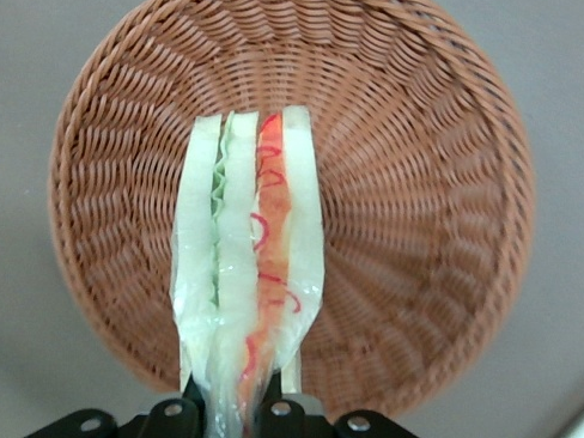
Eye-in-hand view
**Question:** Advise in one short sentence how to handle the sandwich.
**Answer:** Grip it gently so that the soft bread isn't crushed.

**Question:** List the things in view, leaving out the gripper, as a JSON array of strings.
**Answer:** ["sandwich in clear wrapping", "woven basket", "grey surface"]

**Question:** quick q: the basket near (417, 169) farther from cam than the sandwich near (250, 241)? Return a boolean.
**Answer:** true

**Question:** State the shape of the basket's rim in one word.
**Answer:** Round

